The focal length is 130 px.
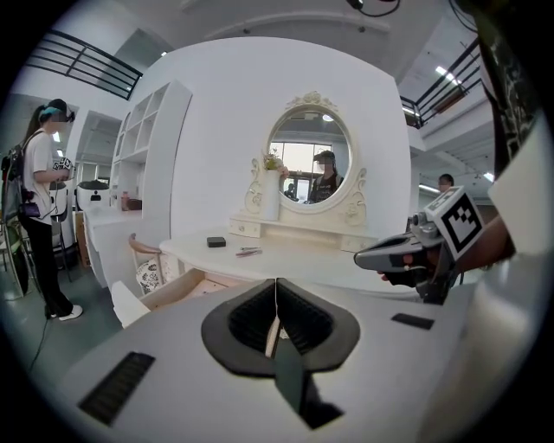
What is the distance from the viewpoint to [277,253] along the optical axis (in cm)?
46.4

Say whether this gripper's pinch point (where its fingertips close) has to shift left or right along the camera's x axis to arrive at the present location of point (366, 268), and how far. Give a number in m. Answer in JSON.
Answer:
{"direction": "right", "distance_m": 0.125}

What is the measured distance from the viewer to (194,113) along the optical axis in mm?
823

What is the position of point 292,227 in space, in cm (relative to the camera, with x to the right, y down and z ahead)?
(8.8, 5.3, 67.3)

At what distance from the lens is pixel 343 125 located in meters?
0.597

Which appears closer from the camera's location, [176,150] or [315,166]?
[315,166]

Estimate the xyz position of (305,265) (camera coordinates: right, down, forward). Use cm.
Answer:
(9.7, 15.0, 39.3)

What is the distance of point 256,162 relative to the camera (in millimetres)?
697

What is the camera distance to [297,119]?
0.666 metres

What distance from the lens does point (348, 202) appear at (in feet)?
2.051

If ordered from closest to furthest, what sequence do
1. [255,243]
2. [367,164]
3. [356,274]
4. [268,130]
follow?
[356,274]
[255,243]
[367,164]
[268,130]

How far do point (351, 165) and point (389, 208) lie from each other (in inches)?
12.90

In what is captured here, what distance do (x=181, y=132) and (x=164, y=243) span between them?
1044 mm

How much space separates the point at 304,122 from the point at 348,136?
267mm

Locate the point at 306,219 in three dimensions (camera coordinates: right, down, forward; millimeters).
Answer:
(166, 8, 675)

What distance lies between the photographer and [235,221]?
2.079 ft

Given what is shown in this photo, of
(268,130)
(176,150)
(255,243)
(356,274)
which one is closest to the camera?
(356,274)

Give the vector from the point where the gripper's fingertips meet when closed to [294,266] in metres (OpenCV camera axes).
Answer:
(0.050, 0.094, 0.265)

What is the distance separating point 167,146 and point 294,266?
1.232 m

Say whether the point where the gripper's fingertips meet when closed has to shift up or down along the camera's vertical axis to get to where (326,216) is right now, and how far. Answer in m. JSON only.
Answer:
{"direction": "up", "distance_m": 0.059}

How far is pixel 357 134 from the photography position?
0.585 meters

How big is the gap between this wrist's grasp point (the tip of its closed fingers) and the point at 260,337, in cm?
5.2

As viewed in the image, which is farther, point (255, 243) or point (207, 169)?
point (207, 169)

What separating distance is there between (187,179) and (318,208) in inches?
37.65

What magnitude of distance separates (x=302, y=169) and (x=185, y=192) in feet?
2.837

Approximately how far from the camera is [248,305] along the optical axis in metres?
0.066

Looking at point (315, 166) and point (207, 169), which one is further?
point (207, 169)
